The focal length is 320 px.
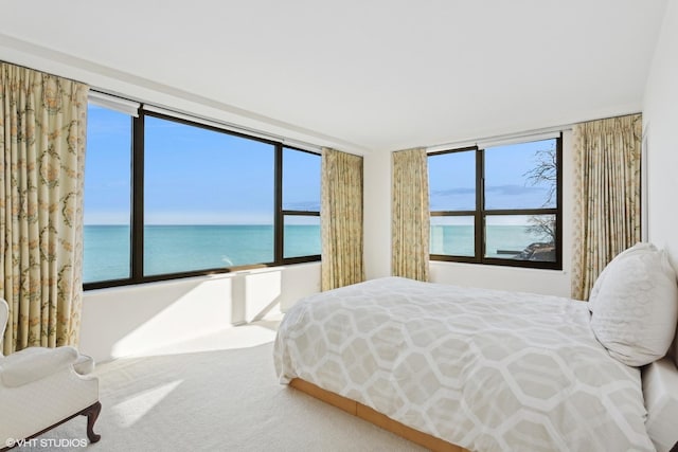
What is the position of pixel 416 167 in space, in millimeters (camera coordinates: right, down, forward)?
(1183, -885, 4934)

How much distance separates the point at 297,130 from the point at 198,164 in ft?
20.5

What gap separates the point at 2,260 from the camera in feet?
7.51

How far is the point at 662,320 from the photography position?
1.32 metres

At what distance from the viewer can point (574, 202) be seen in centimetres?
369

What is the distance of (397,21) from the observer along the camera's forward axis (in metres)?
1.96

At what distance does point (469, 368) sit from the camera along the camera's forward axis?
5.20 feet

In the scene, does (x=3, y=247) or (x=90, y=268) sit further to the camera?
(x=90, y=268)

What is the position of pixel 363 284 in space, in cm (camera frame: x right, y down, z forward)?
(23, 53, 298)

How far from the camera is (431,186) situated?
16.4 ft

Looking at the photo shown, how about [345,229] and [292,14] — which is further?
[345,229]

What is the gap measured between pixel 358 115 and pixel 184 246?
33.3 ft

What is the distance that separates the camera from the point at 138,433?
1.86 metres

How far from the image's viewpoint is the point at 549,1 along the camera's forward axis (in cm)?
179

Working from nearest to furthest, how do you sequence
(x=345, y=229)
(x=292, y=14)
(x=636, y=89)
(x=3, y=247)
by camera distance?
(x=292, y=14), (x=3, y=247), (x=636, y=89), (x=345, y=229)

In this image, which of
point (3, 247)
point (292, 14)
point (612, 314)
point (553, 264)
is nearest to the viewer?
point (612, 314)

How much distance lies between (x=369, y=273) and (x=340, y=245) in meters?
0.80

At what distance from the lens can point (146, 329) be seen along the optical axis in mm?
3086

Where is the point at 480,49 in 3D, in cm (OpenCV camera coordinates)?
(99, -124, 228)

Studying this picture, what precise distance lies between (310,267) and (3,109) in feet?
11.5

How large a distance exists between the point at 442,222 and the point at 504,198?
910 millimetres

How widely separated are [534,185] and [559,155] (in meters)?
0.49

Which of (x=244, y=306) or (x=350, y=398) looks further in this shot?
(x=244, y=306)
